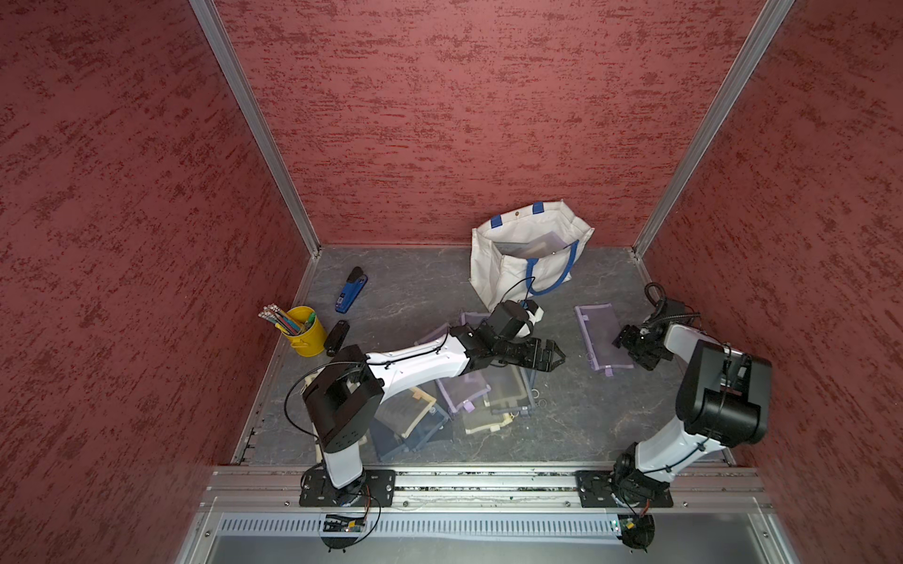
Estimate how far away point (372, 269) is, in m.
1.17
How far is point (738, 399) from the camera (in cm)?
48.2
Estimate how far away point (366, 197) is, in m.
1.10
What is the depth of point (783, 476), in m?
0.71
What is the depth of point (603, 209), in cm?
113.7
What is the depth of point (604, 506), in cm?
73.2
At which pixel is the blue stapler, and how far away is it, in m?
(357, 279), 1.114 m
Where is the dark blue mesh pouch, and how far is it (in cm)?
(388, 444), 80.3 cm
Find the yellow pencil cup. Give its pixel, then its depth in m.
(311, 342), 0.903 m
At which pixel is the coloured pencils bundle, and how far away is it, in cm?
(279, 317), 85.3 cm
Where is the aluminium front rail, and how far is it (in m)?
(489, 491), 0.763 m
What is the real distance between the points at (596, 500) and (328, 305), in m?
0.88
